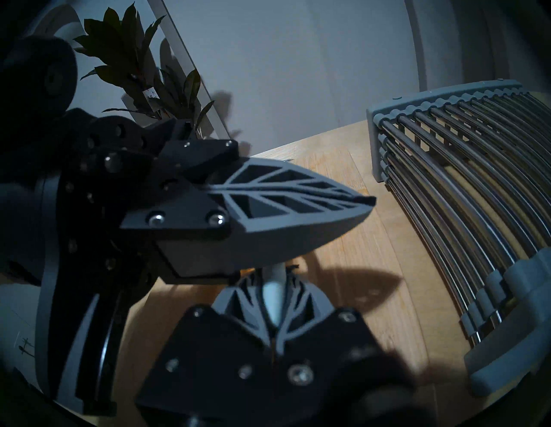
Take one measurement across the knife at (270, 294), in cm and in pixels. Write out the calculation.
Actual span ≈ 1.0 cm
Endpoints: (261, 294), (285, 295)
Span in the image = √((285 - 261)² + (295 - 294)²) = 24 px
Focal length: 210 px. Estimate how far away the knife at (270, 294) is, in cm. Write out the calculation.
Distance = focal length × actual span / span in the image = 210 × 1.0 / 24 = 8.8 cm
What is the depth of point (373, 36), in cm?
94.9
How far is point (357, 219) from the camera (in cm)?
8.4
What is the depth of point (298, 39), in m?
1.133
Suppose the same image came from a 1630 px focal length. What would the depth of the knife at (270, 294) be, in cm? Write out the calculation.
Distance = focal length × actual span / span in the image = 1630 × 1.0 / 24 = 67.9 cm
